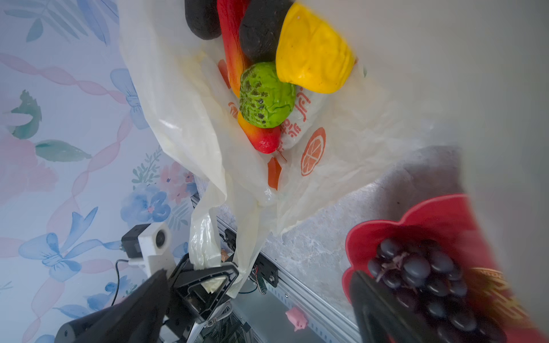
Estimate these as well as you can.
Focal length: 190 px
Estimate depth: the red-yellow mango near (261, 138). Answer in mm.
271
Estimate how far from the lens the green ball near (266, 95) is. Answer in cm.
21.1
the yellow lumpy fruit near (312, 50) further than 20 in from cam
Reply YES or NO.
NO.
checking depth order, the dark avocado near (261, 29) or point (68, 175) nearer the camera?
dark avocado near (261, 29)
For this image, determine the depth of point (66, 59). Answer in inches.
15.9
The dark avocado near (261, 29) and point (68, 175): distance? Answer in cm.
53.2
